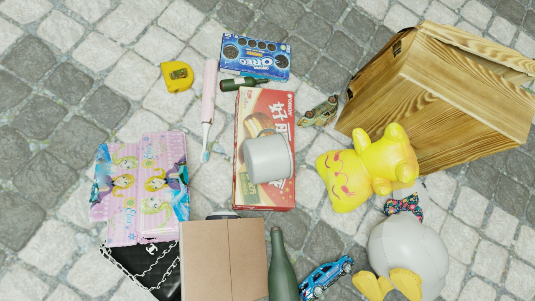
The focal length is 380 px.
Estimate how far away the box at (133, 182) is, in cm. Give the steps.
Edges: (144, 133), (144, 244)
Real size ≈ 18.5 cm
Size in the image = 244 − 133 = 111 px
Distance = focal length × real size ÷ size in the image = 380 × 18.5 ÷ 111 = 63.3 cm
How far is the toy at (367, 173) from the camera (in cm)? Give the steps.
Edges: (324, 182), (411, 146)
Real size ≈ 18.0 cm
Size in the image = √((411 − 324)² + (182 − 146)²) = 94 px
Distance = focal length × real size ÷ size in the image = 380 × 18.0 ÷ 94 = 72.8 cm
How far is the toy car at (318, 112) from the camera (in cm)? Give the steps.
Edges: (297, 125), (338, 98)
Real size ≈ 10.3 cm
Size in the image = √((338 − 297)² + (125 − 98)²) = 49 px
Distance = focal length × real size ÷ size in the image = 380 × 10.3 ÷ 49 = 79.9 cm
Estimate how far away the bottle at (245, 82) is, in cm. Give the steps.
Edges: (219, 86), (269, 79)
Real size ≈ 10.5 cm
Size in the image = √((269 − 219)² + (86 − 79)²) = 50 px
Distance = focal length × real size ÷ size in the image = 380 × 10.5 ÷ 50 = 79.8 cm
